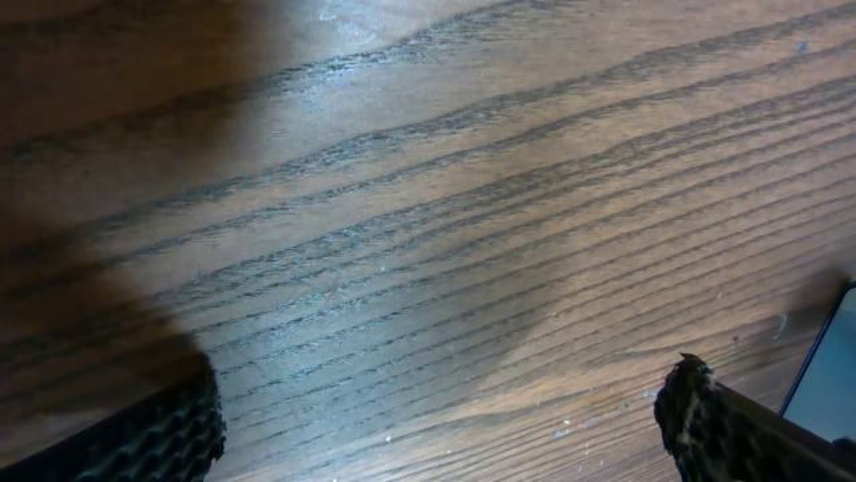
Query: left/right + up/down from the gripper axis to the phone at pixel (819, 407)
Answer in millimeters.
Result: right 210 mm, down 110 mm
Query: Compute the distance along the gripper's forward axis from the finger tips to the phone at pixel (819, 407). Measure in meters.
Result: 0.098 m
